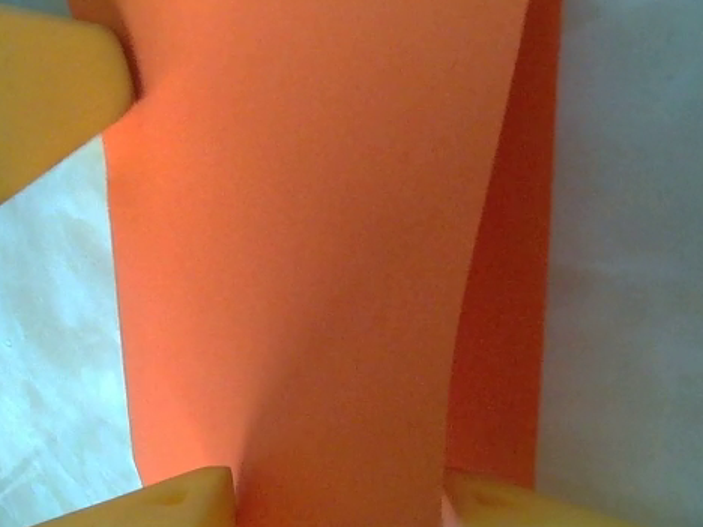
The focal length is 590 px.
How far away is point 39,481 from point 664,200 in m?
0.266

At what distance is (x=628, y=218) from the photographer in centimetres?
6.9

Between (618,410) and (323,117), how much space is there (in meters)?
0.057

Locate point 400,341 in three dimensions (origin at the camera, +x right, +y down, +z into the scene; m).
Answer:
(0.007, 0.011, 0.087)

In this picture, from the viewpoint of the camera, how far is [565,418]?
3.23 inches

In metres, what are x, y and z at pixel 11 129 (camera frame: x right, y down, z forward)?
(-0.055, -0.022, 0.094)

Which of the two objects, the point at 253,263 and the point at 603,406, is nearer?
the point at 603,406

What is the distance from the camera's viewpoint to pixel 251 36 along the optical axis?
0.298 ft

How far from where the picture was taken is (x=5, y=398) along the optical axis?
0.236 metres

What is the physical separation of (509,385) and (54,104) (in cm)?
8.7

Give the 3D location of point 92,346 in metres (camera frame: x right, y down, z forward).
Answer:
(-0.075, 0.024, 0.167)

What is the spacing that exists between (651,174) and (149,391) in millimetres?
119

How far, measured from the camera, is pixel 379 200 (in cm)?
8.5

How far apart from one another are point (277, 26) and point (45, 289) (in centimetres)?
12.6

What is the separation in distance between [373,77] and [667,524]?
0.233 ft

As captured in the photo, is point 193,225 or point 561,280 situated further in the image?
point 193,225

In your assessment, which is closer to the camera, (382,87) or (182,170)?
(382,87)

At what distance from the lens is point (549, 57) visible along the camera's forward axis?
6.8 cm

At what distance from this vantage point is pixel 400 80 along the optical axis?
0.078 m

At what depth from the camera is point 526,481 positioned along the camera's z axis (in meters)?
0.089

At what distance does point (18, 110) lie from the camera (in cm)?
9.4
